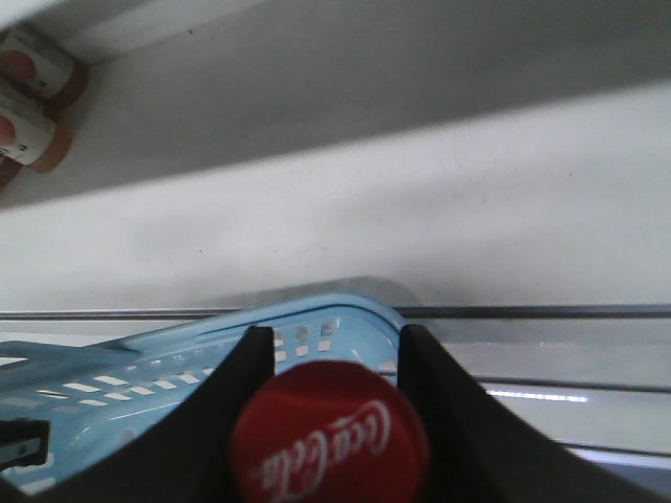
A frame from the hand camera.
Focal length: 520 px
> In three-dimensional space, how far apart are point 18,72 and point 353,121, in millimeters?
It's about 443 mm.
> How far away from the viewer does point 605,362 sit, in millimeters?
Roughly 279 mm from the viewpoint.
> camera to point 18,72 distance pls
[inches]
I'd say 23.9 in.
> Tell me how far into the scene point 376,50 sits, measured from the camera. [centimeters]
About 43.5 cm from the camera.
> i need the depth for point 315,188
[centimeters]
Maybe 40.3 cm.
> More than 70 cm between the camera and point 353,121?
No
